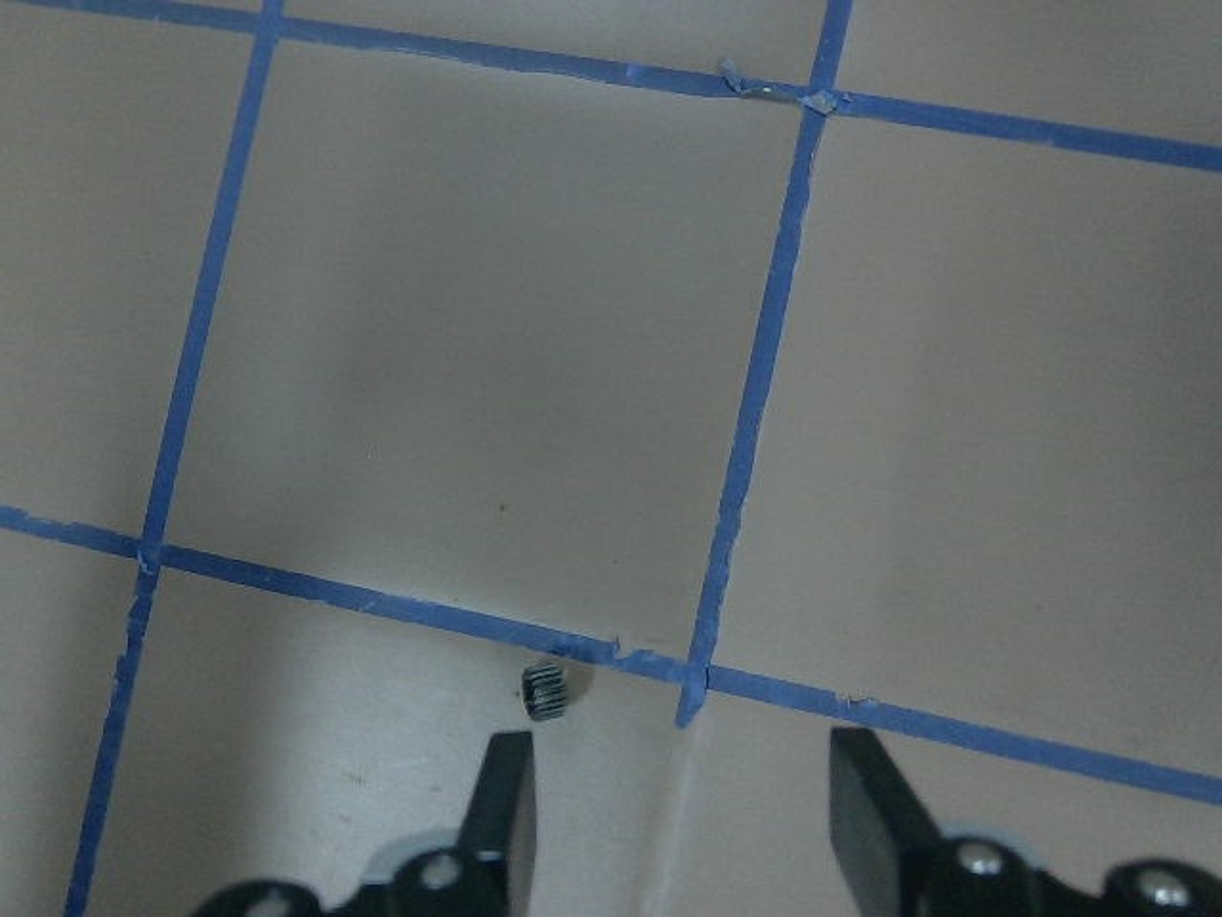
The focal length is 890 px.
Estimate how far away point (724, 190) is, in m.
0.37
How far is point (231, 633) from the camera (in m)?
0.38
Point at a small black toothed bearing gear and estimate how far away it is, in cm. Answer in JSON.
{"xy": [545, 692], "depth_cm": 36.1}
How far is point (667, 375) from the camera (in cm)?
36.7
